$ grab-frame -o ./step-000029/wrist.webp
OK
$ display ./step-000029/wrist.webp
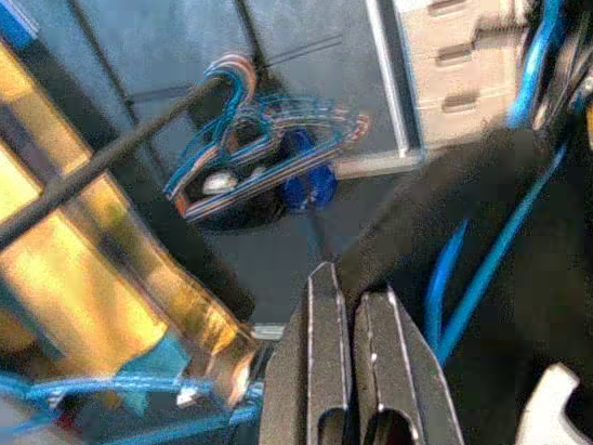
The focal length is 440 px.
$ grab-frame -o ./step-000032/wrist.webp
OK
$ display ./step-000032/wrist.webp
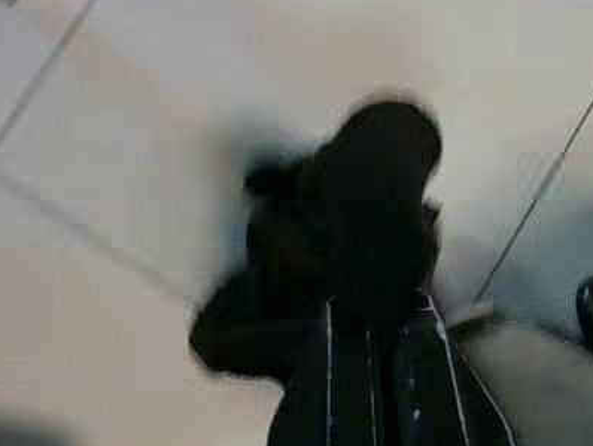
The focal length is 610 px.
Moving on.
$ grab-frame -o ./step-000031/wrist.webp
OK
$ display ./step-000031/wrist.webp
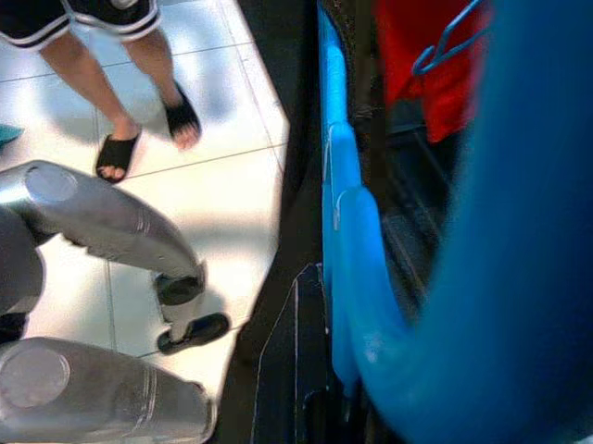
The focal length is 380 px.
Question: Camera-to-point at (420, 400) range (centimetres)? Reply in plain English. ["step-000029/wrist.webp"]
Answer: Roughly 6.5 centimeters.

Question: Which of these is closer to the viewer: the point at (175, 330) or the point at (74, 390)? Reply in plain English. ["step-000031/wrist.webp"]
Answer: The point at (74, 390) is the nearer one.

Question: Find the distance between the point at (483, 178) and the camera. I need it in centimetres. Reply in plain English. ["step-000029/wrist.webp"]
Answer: It's about 11.6 centimeters away.

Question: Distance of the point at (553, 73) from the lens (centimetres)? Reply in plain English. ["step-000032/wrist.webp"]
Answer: 65.9 centimeters from the camera.

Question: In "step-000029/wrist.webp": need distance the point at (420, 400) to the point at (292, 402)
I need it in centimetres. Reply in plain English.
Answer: Looks like 1.9 centimeters.

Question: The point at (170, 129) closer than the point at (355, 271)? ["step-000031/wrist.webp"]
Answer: no

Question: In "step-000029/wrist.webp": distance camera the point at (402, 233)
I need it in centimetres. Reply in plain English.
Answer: Somewhere near 10.0 centimeters.

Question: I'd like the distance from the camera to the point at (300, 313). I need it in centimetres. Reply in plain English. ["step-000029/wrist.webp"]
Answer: 8.3 centimeters, roughly.

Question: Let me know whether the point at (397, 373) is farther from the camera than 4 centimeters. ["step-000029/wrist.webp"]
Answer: yes

